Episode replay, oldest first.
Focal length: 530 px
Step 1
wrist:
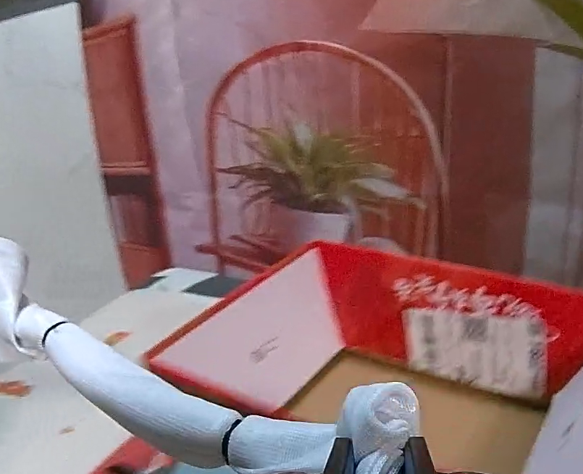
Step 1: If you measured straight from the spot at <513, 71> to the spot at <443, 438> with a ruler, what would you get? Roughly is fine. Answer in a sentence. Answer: The 3D distance between the spot at <513, 71> and the spot at <443, 438> comes to 17 inches.
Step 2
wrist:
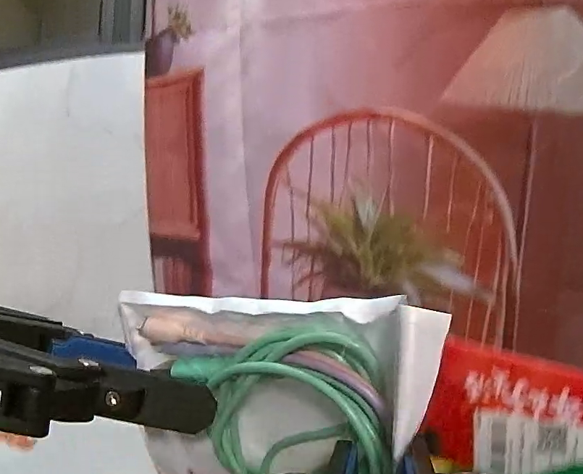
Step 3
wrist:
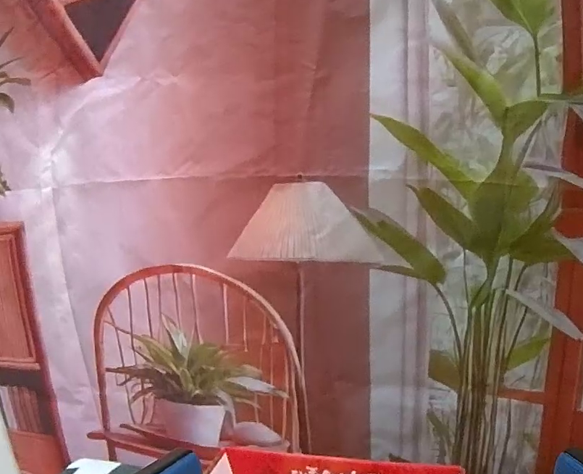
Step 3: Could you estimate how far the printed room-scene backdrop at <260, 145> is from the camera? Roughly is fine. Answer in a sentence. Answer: The camera depth at the printed room-scene backdrop at <260, 145> is 33 inches.
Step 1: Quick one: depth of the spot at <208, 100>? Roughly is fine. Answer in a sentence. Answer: Looking through the camera, the spot at <208, 100> is about 35 inches away.
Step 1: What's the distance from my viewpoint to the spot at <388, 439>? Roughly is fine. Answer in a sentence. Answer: The photo places the spot at <388, 439> at a depth of 5 inches.
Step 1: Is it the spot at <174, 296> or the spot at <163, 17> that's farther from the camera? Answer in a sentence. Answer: Measured from the camera, the farther of the spot at <174, 296> and the spot at <163, 17> is the spot at <163, 17>.
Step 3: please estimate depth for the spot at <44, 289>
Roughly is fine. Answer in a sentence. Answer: The spot at <44, 289> appears at a camera distance of 39 inches.
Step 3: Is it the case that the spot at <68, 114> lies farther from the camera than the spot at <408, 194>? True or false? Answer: True.
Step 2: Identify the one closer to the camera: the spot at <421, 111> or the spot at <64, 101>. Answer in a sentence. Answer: Between the spot at <64, 101> and the spot at <421, 111>, the nearer to the camera turns out to be the spot at <421, 111>.
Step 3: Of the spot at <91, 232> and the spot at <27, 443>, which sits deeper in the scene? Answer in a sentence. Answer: From the camera's viewpoint, the farther of the spot at <91, 232> and the spot at <27, 443> is the spot at <27, 443>.
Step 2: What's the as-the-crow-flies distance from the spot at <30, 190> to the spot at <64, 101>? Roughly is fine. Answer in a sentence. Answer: The spot at <30, 190> and the spot at <64, 101> are 9 inches apart.
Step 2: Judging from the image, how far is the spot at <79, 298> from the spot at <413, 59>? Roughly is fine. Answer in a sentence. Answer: The straight-line distance between the spot at <79, 298> and the spot at <413, 59> is 38 inches.
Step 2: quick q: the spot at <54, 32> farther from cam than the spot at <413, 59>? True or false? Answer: True.
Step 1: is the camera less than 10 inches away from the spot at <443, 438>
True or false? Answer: False.
